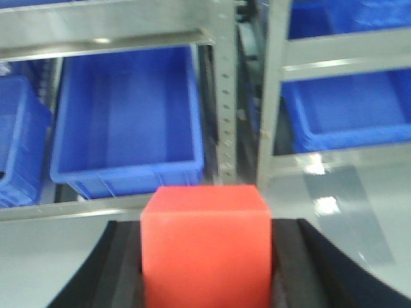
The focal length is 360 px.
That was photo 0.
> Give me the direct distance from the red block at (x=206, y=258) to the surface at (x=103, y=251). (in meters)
0.03 metres.
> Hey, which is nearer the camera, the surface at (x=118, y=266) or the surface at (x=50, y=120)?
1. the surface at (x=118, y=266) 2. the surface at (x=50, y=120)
1
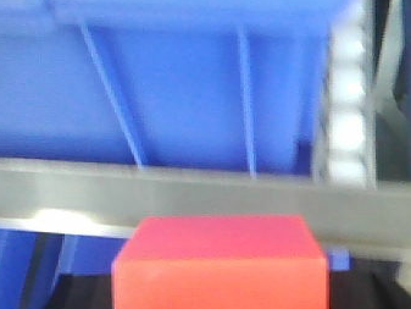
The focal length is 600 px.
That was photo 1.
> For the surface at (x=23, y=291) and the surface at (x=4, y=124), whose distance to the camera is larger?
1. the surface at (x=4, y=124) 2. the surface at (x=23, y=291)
2
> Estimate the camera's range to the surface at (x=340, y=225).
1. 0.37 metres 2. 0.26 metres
1
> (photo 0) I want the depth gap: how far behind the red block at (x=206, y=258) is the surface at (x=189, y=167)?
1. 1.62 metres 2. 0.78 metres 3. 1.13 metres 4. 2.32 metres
2
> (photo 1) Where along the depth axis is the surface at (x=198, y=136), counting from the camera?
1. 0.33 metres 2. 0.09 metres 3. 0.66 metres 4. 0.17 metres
1
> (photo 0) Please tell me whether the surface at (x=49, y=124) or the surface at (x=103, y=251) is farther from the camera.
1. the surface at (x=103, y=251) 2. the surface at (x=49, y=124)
2
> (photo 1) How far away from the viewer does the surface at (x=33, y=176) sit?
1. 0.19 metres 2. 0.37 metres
2
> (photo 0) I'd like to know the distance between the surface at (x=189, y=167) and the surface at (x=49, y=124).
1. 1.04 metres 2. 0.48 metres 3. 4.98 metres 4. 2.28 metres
2
